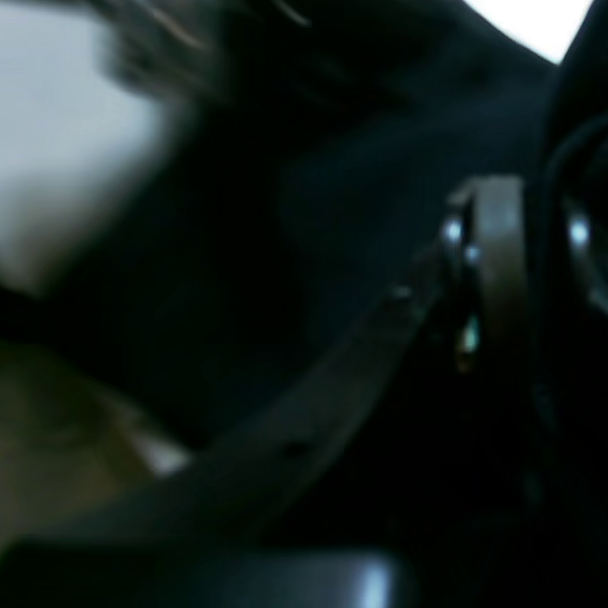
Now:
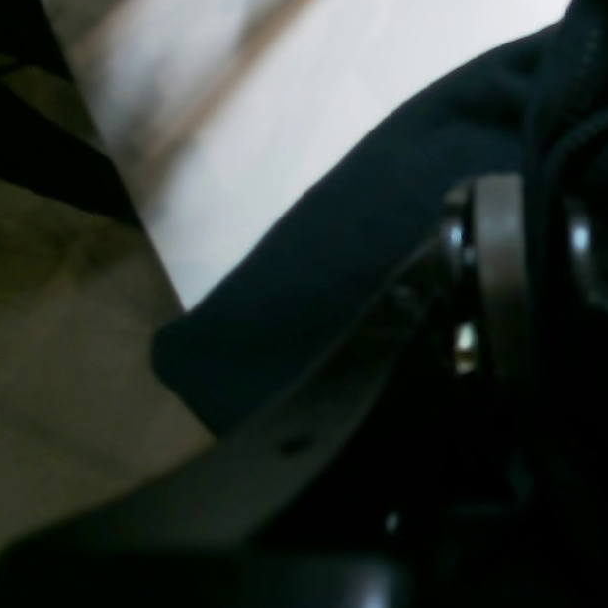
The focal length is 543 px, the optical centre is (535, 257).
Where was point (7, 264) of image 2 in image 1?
out of view
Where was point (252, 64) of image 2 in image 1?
[87, 111]
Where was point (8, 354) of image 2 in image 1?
out of view
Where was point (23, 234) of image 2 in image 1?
out of view
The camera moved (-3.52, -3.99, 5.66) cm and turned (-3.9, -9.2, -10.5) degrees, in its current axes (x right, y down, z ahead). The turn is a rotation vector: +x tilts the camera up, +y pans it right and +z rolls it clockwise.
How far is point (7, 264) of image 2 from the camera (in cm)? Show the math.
Match in image 1: out of view, so can't triangulate
Depth by eye ≈ 108.3 cm
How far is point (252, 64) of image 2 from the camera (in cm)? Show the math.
Match in image 1: (87, 111)
Lens distortion: small
With the camera's turn undone = (87, 111) rotated by (3.9, 9.2, 10.5) degrees = (242, 22)
Disparity in y = 22 − 64 = -42 px
Pixels from centre = 22 − 257 = -235 px
Depth = (focal length × move down − pixels from centre × move ahead) / disparity = (543 × (-3.99) − (-235) × 5.66) / (-42) = (-2166.57 − (-1330.1)) / (-42) = -836.47 / (-42) = 19.9 cm
